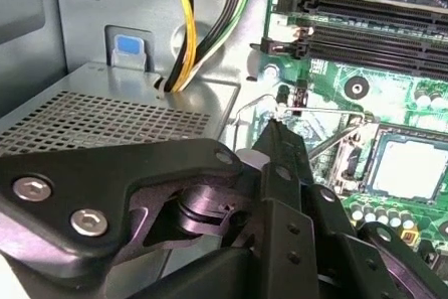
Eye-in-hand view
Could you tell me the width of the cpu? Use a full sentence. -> The cpu has a width of 38 millimeters.
